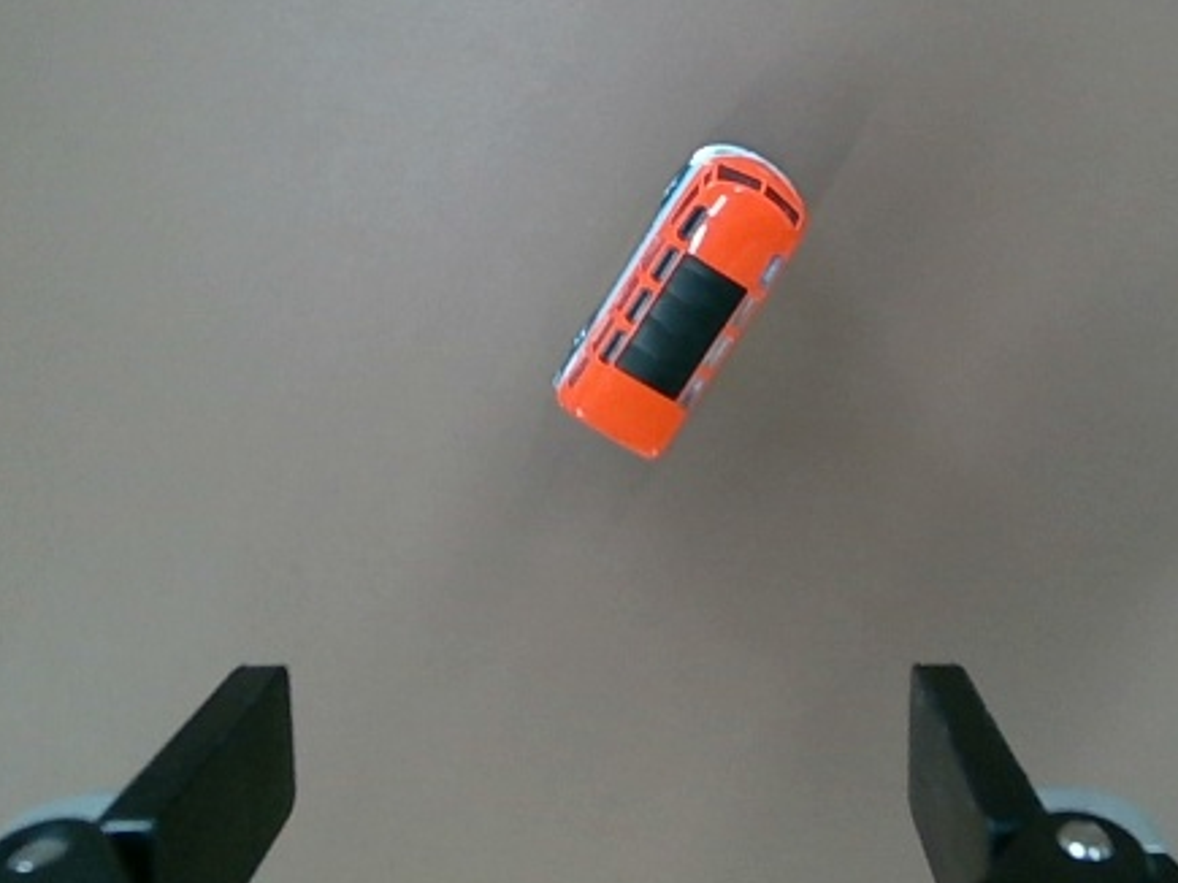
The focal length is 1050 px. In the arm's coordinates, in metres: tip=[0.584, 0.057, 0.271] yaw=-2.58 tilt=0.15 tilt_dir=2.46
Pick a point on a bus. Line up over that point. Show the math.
Bus: at (681, 302)
Going straight down, the gripper lands at: (611, 312)
Gap right in the picture ≈ 0.025 m
Gap up in the picture ≈ 0.006 m
Picture right, in the arm's axes = (cos(yaw), sin(yaw)) = (cos(-2.58), sin(-2.58)) = (-0.846, -0.533)
Picture up, in the arm's axes = (-sin(yaw), cos(yaw)) = (0.533, -0.846)
Move = gap right * picture right + gap up * picture up = 0.025 * (-0.846, -0.533) + 0.006 * (0.533, -0.846) = (-0.018, -0.018) m
New position = tip + move = (0.584, 0.057) + (-0.018, -0.018) = (0.566, 0.039) m
Length of the move = sqrt((-0.018)^2 + (-0.018)^2) = 0.025 m
Lined up before the move (within 0.02 m)? 0.025 >= 0.02, so no
